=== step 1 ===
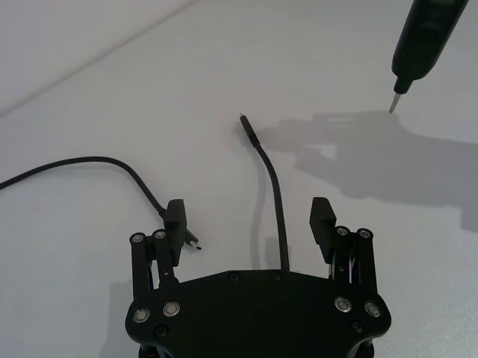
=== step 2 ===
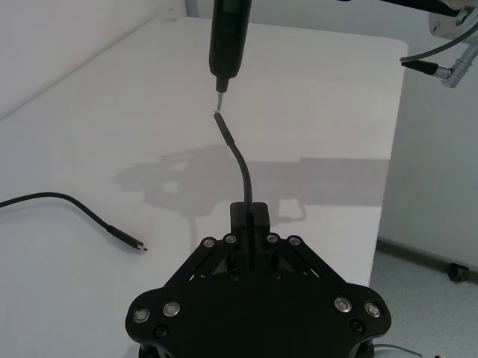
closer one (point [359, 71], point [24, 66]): point [24, 66]
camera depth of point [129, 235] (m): 0.258
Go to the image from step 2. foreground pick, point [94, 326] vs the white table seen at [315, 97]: point [94, 326]
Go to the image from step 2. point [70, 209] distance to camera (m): 0.286
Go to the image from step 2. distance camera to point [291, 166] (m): 0.331
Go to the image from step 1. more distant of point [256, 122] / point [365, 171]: point [256, 122]
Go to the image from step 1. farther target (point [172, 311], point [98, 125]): point [98, 125]
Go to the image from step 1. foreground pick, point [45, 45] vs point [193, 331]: point [193, 331]
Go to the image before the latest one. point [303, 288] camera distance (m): 0.104
